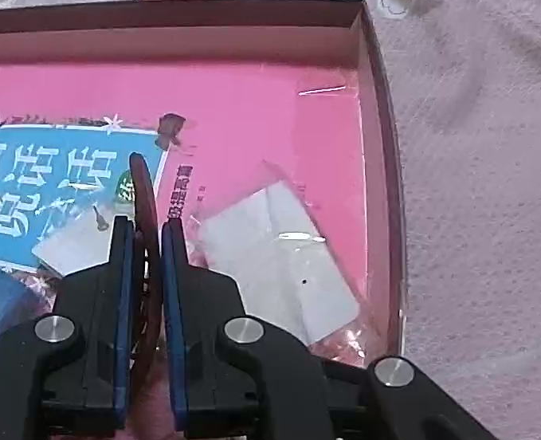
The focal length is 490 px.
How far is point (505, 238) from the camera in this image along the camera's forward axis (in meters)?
0.198

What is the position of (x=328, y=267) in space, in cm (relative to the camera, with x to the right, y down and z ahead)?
(1.9, 1.5, 15.5)

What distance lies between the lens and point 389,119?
194 mm

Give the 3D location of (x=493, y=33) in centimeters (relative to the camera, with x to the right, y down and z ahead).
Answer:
(13.5, -9.7, 24.9)

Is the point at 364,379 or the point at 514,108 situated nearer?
the point at 364,379

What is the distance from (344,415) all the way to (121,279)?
0.169ft

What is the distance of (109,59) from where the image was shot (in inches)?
10.69

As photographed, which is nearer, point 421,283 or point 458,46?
point 421,283

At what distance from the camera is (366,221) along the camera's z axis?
0.689 feet

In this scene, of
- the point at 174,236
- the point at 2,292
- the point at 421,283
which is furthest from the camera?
the point at 421,283

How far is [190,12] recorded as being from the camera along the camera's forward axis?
25.0 cm

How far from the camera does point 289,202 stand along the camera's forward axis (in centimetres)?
17.9

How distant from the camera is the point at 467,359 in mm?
174

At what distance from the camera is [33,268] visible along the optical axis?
0.644ft

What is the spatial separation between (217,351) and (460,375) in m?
0.126

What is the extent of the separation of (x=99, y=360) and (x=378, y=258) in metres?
0.129

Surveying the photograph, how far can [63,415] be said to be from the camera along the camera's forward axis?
6.9 cm

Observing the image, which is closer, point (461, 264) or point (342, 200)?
point (461, 264)

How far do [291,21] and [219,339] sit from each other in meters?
0.211

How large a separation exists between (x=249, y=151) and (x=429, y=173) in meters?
0.087

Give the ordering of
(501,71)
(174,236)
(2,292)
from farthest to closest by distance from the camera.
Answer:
(501,71), (2,292), (174,236)

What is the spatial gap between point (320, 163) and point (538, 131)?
0.117 m

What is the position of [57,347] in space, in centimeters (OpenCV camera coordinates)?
(-3.3, 2.2, 7.4)
